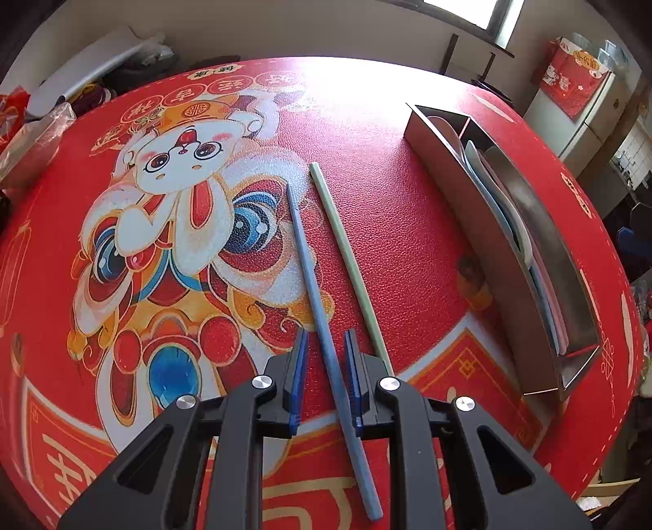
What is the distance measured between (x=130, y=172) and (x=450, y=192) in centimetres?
29.7

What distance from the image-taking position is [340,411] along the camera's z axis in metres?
0.115

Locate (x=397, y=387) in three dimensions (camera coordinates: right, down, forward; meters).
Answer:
(0.025, 0.040, 0.077)

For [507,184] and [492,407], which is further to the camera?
[507,184]

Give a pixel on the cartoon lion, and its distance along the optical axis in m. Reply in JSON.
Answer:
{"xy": [251, 228], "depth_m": 0.159}

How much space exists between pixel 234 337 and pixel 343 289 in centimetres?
6.8

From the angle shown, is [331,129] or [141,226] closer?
[141,226]

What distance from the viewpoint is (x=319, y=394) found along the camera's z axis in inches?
4.64

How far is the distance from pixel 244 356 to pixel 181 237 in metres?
0.092

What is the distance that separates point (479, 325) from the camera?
5.65 inches

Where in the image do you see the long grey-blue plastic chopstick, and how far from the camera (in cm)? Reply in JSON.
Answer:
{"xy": [314, 285], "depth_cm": 14.4}

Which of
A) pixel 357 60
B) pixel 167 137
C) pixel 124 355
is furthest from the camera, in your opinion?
pixel 357 60

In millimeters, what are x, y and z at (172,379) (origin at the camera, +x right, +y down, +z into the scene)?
(-83, 59, 110)

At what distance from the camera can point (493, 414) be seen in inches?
4.55

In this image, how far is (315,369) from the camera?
0.124 meters

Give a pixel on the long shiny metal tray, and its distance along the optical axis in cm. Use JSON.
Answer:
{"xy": [481, 228], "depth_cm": 15.5}

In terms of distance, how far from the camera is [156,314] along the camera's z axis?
125 mm

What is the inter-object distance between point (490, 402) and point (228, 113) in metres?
0.355

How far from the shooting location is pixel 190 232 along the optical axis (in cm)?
15.3

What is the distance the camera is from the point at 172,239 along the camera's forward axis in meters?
0.149

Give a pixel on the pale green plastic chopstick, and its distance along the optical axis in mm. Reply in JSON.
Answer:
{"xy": [346, 252], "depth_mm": 156}
